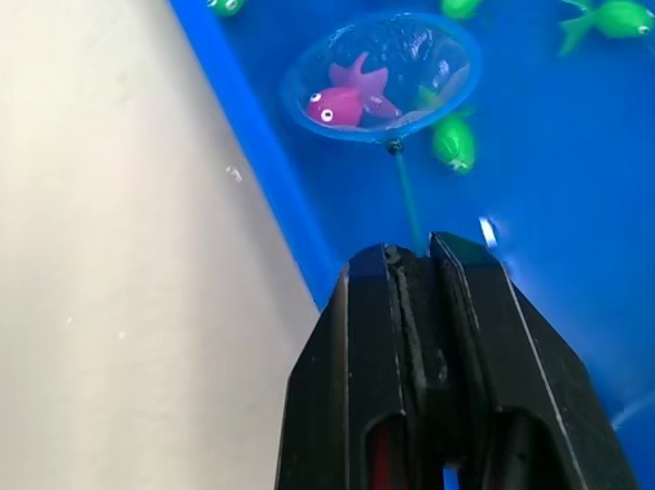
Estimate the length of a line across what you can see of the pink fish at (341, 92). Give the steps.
Real size ~ 2.8 cm
Endpoints: (309, 100), (386, 83)
Size in pixels = sqrt((386 - 309)**2 + (100 - 83)**2) = 79 px
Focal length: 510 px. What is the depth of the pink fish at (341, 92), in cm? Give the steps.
Depth = focal length * real size / size in pixels = 510 * 2.8 / 79 = 18.1 cm
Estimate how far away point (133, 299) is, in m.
0.19
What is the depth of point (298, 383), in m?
0.06
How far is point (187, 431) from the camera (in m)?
0.18
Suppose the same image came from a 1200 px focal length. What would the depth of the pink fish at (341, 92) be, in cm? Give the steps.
Depth = focal length * real size / size in pixels = 1200 * 2.8 / 79 = 42.5 cm
